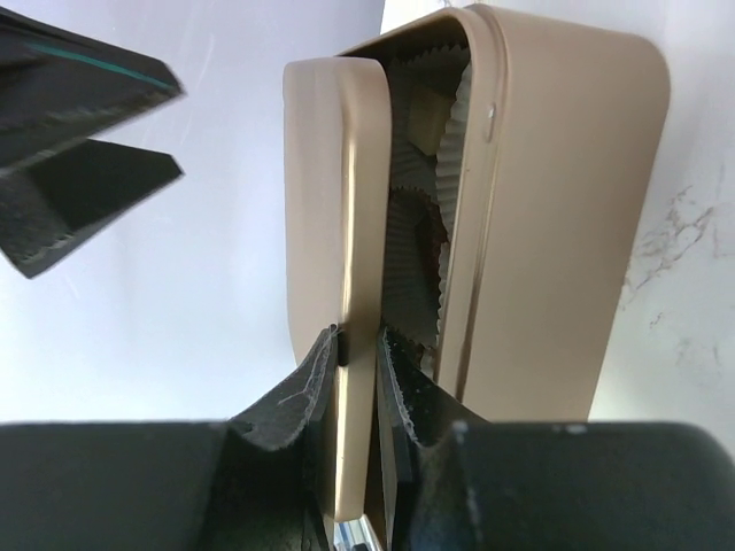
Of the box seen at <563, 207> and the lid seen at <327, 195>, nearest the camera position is the box.
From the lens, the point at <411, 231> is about 22 centimetres away.
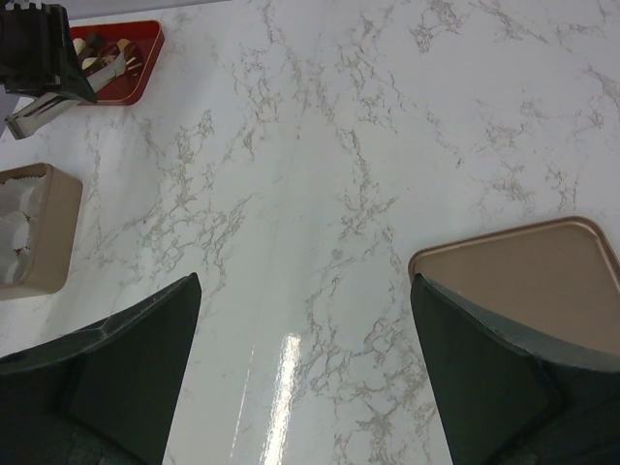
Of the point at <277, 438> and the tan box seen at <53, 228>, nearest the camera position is the point at <277, 438>.
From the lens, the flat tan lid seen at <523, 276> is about 37 centimetres away.
